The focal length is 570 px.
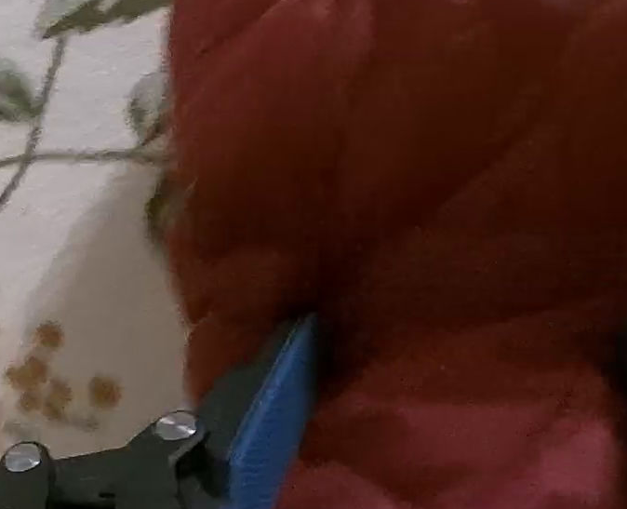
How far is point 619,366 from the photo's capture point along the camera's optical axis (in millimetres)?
100

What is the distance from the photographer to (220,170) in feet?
0.381

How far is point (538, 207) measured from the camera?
101 millimetres

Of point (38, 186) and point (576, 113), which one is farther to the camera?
point (38, 186)

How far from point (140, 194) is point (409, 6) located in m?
0.131

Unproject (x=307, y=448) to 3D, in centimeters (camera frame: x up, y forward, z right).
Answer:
(-3.8, 11.0, -0.3)

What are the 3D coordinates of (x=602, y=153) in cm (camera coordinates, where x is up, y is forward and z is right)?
(1.8, 9.5, 5.2)

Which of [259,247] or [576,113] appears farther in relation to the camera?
[259,247]

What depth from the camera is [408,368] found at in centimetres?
11.0

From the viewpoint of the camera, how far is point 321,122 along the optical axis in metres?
0.106

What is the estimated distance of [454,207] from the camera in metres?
0.105

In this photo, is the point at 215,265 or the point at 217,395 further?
the point at 215,265

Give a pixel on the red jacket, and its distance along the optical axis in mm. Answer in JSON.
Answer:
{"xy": [560, 106], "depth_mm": 95}

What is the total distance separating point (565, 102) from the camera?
9.5cm

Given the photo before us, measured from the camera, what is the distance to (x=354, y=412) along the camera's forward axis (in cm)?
10.8

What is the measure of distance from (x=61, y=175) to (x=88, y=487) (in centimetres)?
15.5

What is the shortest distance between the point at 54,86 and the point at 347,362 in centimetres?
18.1

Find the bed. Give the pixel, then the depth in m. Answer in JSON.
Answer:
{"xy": [1, 106], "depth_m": 0.224}

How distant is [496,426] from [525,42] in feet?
0.230
